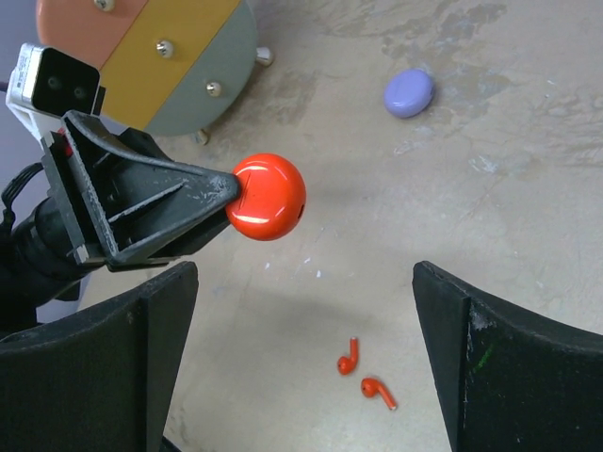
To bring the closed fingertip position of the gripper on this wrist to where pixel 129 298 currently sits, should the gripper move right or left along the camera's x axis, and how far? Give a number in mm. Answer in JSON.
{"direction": "left", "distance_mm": 48}

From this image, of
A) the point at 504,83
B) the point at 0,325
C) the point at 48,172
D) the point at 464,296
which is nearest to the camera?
the point at 464,296

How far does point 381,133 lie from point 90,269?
11.45 inches

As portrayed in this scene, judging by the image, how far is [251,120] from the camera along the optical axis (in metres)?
0.521

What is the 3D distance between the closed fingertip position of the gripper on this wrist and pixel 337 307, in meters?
0.212

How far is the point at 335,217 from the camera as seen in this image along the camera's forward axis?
384 millimetres

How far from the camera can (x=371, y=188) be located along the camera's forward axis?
370mm

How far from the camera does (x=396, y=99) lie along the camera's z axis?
36.2 centimetres

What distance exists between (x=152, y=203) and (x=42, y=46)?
0.419ft

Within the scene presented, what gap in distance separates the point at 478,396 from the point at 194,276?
0.107m

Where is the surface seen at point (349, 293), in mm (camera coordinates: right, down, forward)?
(39, 59, 348)

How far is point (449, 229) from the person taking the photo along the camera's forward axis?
0.312 metres

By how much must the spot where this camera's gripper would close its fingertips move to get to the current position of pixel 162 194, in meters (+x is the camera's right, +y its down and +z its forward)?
(-0.082, -0.037, 0.062)

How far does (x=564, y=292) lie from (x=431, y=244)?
0.334 feet

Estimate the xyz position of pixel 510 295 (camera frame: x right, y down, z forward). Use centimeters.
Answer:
(15.0, 4.8, 27.1)

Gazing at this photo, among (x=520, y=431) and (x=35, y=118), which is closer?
(x=520, y=431)

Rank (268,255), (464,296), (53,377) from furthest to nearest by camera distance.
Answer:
(268,255) > (464,296) > (53,377)

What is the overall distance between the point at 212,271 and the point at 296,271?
0.438 ft

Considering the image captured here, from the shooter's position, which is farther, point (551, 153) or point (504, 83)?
point (504, 83)

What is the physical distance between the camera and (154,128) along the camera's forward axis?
497 millimetres

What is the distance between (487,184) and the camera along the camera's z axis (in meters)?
0.306

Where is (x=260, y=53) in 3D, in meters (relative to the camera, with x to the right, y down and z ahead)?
(-0.067, -0.251, 0.519)

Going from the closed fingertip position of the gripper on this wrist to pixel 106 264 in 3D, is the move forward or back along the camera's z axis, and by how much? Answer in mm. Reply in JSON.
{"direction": "forward", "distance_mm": 66}

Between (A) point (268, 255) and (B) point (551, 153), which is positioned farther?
(A) point (268, 255)

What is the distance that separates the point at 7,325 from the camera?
0.846 feet

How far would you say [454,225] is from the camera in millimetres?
311

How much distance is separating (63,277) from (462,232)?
0.305 meters
